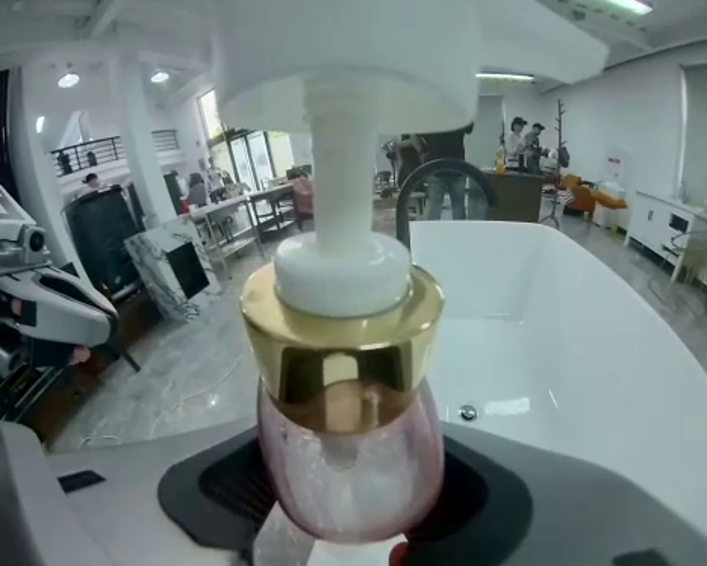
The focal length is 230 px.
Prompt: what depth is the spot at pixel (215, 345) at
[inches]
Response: 54.3 inches.

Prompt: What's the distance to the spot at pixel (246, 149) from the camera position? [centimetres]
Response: 569.1 centimetres.

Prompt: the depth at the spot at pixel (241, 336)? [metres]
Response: 1.454 metres.

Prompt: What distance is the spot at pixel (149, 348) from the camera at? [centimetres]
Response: 137.3 centimetres.

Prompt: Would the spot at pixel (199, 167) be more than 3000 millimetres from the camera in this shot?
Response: Yes.

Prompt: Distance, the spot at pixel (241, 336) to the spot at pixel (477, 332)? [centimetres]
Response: 145.1 centimetres.

